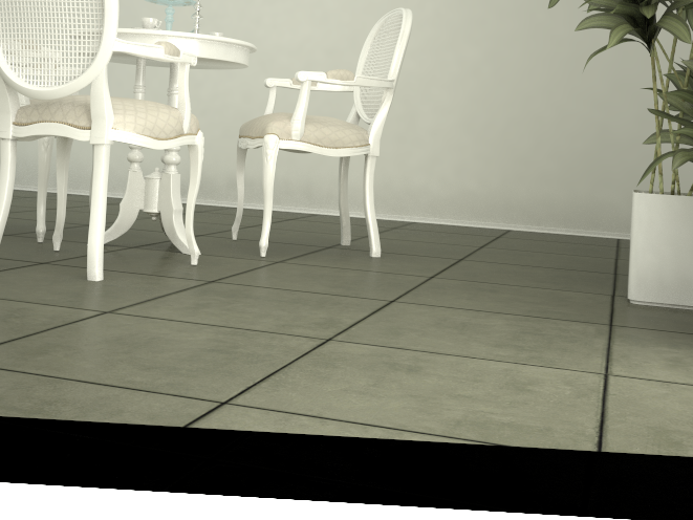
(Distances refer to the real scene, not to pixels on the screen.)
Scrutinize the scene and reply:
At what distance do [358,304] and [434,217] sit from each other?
10.2ft

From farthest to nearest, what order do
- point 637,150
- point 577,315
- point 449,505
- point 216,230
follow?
point 637,150 > point 216,230 > point 577,315 > point 449,505

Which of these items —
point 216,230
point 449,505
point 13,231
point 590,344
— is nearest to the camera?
point 449,505

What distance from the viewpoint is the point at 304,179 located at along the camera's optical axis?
19.5 feet

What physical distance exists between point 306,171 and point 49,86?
3215 mm

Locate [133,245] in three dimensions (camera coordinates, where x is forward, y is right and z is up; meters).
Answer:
(3.73, -0.85, 0.06)

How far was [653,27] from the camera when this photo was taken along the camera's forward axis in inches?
112

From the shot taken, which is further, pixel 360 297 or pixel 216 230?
pixel 216 230

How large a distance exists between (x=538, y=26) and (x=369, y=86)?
217 centimetres

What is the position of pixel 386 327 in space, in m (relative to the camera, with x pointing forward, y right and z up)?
(2.38, 0.10, -0.17)

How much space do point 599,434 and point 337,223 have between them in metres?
3.77

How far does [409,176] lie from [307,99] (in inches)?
87.9

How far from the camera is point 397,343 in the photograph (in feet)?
7.22

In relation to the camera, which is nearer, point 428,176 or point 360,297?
point 360,297

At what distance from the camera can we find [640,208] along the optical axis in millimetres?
2963

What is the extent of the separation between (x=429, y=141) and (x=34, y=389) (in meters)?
4.29

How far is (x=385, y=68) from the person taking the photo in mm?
3896

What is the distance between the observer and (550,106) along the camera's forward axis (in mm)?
5456

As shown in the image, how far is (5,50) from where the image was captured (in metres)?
2.82

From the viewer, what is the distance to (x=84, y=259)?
3260 millimetres

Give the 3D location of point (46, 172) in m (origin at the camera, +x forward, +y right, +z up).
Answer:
(3.62, -1.18, 0.34)

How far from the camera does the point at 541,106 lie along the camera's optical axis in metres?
5.47

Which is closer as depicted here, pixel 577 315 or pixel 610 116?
pixel 577 315
